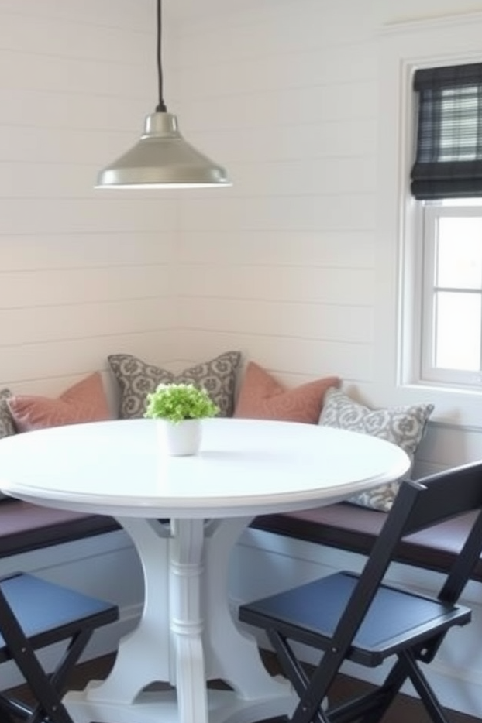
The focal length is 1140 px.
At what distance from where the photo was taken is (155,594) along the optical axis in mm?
3382

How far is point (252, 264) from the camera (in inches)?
190

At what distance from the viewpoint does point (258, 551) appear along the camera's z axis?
13.3 ft

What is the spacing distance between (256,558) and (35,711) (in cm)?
136

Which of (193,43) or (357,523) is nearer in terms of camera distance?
(357,523)

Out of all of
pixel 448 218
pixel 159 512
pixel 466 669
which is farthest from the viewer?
pixel 448 218

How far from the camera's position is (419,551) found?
11.6 ft

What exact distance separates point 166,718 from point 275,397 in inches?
61.1

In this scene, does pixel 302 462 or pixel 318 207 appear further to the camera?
pixel 318 207

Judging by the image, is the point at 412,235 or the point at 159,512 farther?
the point at 412,235

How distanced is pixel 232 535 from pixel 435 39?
6.42ft

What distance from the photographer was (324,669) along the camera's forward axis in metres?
2.81

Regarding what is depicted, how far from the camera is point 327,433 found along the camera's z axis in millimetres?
3689

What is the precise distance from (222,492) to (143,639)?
2.53 ft

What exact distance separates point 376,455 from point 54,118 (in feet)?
6.81

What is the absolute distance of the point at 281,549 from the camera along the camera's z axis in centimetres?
399

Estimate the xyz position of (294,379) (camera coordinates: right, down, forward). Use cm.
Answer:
(22, 7, 469)

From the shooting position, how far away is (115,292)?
191 inches

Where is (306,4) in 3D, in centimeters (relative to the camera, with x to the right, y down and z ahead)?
(26, -141, 451)

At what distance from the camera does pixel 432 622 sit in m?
2.95

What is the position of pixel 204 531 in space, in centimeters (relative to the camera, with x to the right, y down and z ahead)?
(-11, 50, 333)

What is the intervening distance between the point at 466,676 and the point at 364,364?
1.32 metres

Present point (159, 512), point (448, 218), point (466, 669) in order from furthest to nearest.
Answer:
point (448, 218)
point (466, 669)
point (159, 512)
